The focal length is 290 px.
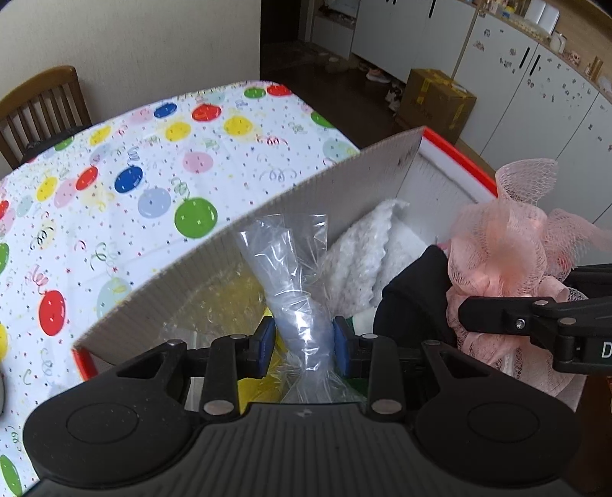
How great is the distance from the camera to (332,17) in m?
1.873

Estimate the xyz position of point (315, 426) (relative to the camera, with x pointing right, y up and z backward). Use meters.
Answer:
(0.002, -0.034, -0.050)

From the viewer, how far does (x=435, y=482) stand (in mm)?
32

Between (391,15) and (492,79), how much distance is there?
0.862 metres

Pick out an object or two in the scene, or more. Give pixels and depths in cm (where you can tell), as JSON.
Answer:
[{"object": "balloon-print tablecloth", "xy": [126, 164], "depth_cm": 29.0}, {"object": "clear plastic bag", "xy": [295, 291]}, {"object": "open box", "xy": [237, 226], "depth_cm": 13.2}]

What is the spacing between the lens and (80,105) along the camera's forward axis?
0.625m

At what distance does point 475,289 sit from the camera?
13.5 cm

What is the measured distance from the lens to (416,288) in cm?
14.9

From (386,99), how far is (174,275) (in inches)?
82.92

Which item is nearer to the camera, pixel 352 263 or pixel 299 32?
pixel 352 263

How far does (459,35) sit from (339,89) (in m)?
0.971

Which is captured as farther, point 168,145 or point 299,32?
point 299,32

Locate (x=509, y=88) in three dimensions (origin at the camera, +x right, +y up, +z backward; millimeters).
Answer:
(1103, 888, -1039)

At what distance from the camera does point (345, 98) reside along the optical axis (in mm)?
1762

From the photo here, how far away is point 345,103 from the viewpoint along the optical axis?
1720 mm

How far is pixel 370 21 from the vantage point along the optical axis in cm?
157.0

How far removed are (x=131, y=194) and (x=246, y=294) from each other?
20.7cm

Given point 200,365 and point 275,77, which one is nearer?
point 200,365
